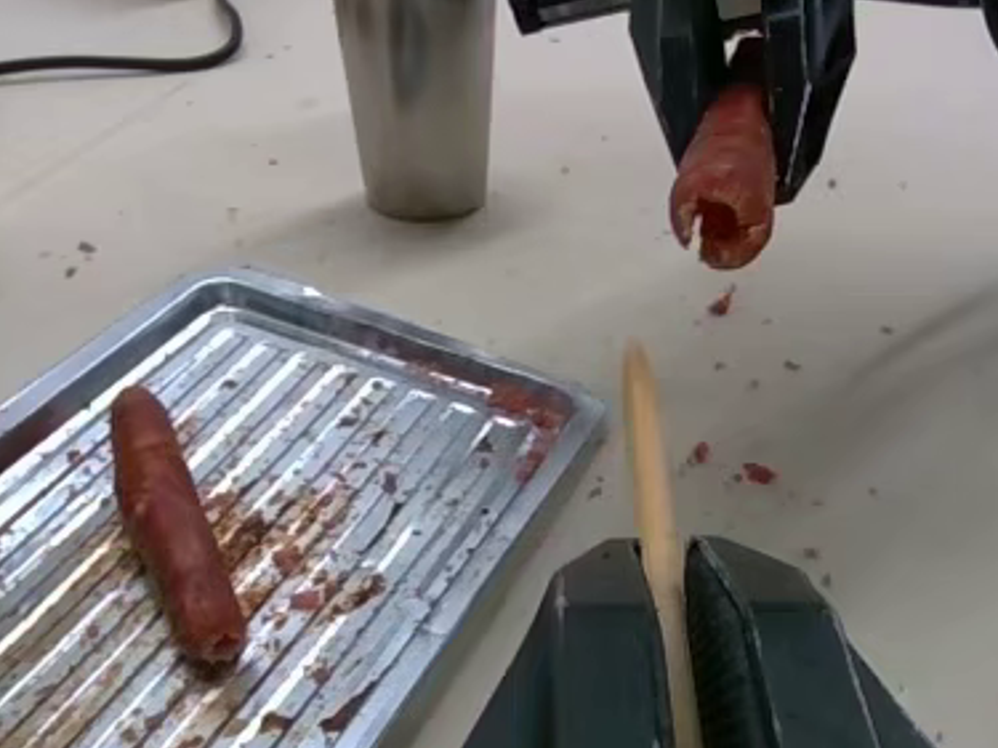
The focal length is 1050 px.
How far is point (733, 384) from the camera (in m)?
0.323
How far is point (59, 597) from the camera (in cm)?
24.1
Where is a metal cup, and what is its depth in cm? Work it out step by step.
Pixel: (416, 81)
Edges: (347, 81), (491, 81)
Size in pixels = 491 - 347 = 144 px
Real size ≈ 5.3 cm
Distance = focal length * real size / size in pixels = 1050 * 5.3 / 144 = 38.6 cm
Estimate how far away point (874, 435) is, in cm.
30.9
